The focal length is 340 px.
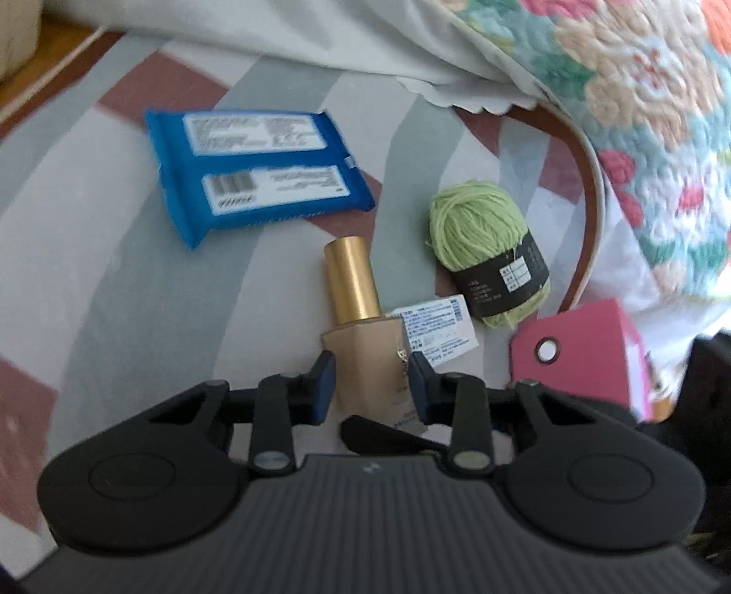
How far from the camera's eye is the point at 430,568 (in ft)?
0.118

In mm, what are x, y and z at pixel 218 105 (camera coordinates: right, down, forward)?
(-95, -112, 180)

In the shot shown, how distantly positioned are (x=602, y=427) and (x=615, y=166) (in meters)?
0.336

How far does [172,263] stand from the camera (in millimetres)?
139

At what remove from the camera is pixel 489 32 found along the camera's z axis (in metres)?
0.229

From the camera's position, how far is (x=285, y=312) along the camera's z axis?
17.1cm

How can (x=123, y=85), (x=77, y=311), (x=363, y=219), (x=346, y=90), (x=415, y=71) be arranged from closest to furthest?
(x=77, y=311) < (x=123, y=85) < (x=363, y=219) < (x=346, y=90) < (x=415, y=71)

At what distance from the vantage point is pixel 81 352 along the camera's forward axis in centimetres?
9.9

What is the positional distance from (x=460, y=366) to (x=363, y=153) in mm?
180

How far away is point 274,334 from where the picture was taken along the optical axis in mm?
163

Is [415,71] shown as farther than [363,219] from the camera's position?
Yes

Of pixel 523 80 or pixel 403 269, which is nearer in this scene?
pixel 403 269

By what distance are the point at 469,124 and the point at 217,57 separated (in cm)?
26.3

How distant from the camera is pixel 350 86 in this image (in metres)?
0.254

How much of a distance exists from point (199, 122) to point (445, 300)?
7.33 inches

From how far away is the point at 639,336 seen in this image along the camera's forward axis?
0.373 meters

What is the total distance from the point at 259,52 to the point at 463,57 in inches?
7.46

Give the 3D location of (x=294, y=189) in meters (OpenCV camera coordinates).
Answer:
(-0.040, -0.050, 0.177)

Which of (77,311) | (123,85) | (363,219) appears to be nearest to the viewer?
(77,311)

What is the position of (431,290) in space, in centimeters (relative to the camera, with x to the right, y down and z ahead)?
(4.7, 0.6, 25.3)

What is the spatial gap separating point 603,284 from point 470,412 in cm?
40.7

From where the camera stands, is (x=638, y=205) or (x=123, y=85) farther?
(x=638, y=205)

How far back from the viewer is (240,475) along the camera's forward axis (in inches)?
2.21
